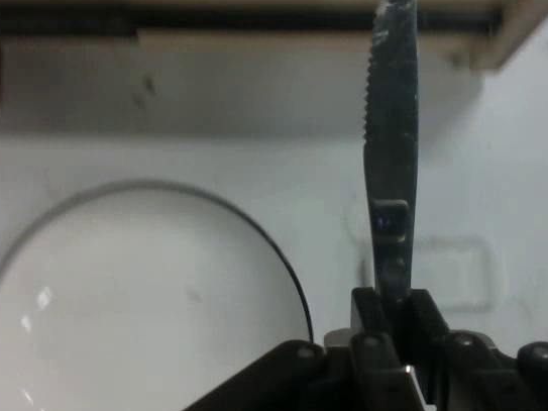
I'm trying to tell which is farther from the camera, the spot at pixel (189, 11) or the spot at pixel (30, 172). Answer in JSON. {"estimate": "spot at pixel (30, 172)"}
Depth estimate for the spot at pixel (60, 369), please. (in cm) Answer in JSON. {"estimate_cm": 34.7}
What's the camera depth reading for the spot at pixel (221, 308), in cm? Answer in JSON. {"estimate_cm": 34.8}
